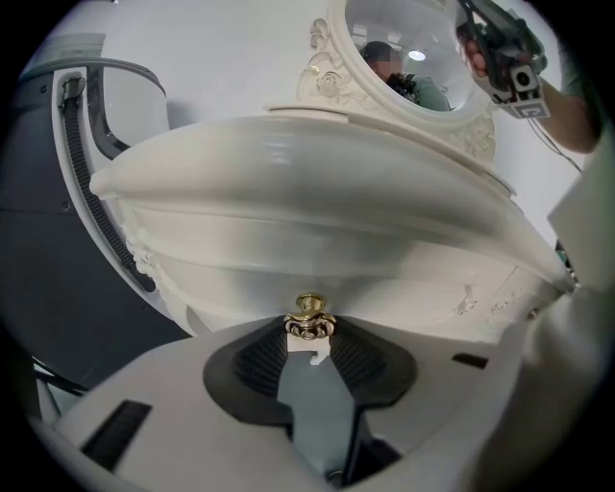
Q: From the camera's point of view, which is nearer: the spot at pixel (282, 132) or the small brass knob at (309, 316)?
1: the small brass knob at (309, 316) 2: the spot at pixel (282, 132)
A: 2
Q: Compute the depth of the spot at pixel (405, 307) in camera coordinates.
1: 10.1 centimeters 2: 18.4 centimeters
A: 1
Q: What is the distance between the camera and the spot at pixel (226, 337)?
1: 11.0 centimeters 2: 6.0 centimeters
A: 2
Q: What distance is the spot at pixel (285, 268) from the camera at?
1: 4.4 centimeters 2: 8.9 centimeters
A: 2
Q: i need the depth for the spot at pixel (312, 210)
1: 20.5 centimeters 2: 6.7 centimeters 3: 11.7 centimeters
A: 2
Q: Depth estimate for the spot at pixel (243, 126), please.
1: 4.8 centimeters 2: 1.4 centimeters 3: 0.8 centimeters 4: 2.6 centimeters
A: 1
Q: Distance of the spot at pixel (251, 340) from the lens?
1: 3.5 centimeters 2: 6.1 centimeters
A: 2
